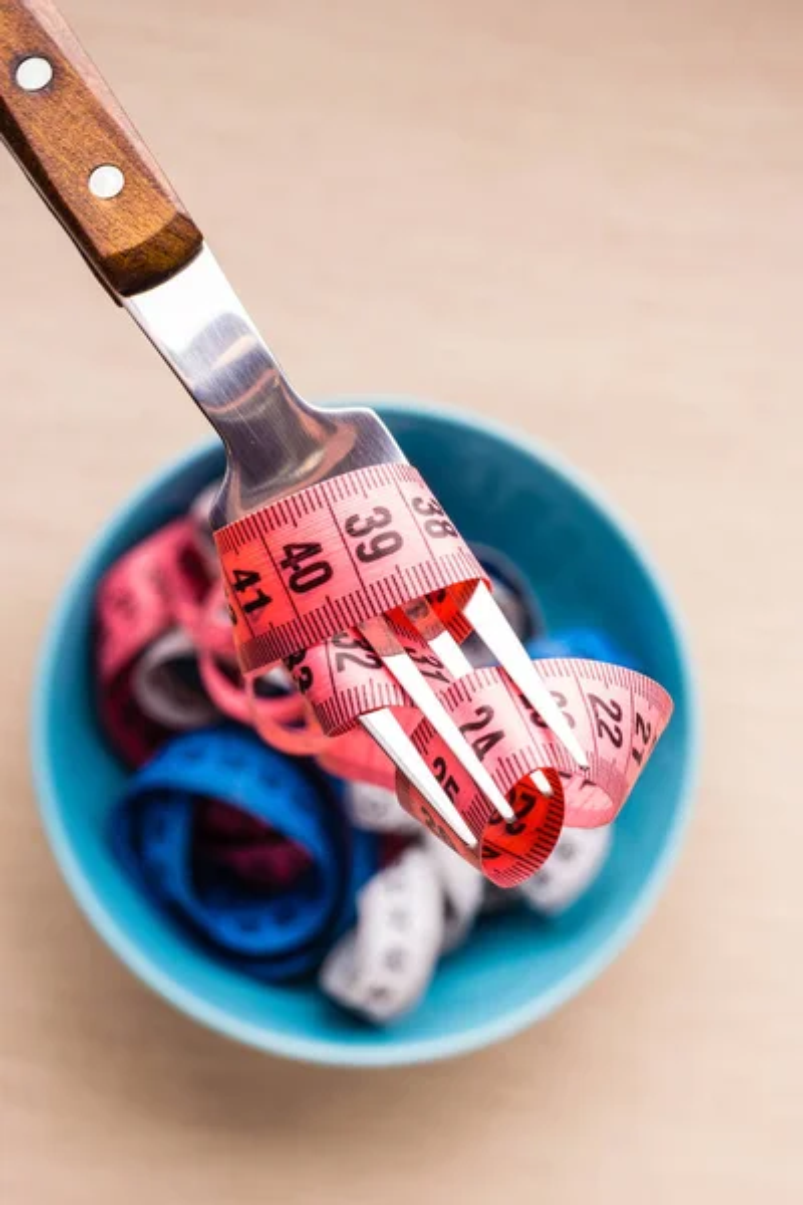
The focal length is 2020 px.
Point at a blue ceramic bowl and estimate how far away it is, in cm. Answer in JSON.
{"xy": [502, 944], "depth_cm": 39.9}
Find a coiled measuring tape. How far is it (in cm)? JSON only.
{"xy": [344, 677], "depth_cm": 30.0}
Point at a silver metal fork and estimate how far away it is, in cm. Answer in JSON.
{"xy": [302, 460], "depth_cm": 30.4}
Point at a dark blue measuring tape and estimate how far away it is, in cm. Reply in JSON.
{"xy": [221, 896], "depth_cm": 40.5}
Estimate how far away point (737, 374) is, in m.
0.443
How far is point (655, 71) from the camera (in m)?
0.457
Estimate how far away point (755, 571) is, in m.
0.432
